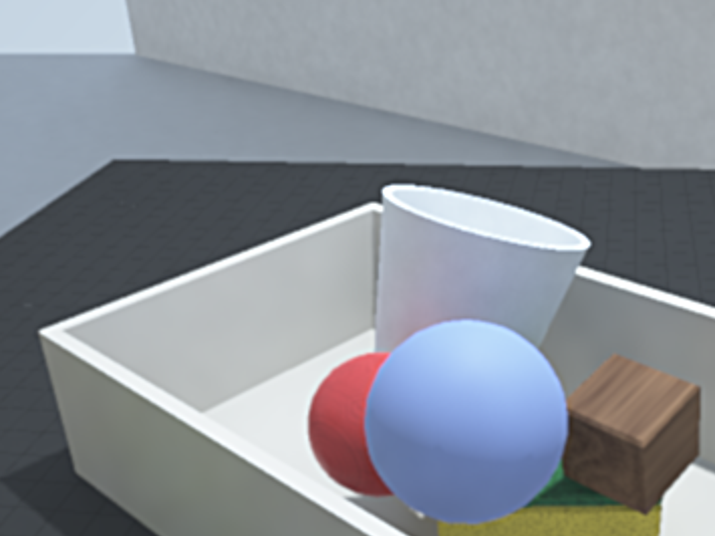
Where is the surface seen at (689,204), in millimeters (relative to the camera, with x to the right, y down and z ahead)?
(250, -48, 726)

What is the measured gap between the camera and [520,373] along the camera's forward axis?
0.993 ft

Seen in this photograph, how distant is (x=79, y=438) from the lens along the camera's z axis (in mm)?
448

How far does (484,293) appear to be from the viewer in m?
0.384

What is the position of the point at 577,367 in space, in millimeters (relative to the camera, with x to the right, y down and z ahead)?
(107, 48, 470)

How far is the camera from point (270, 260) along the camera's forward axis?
0.507 meters

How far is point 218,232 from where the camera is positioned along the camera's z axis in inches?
29.15

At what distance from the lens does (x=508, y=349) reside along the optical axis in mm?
308

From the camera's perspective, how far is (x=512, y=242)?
14.77 inches

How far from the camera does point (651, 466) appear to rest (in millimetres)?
331

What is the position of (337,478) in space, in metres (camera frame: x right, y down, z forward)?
(-0.008, 0.080, 0.368)

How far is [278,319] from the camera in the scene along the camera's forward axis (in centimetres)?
52.1
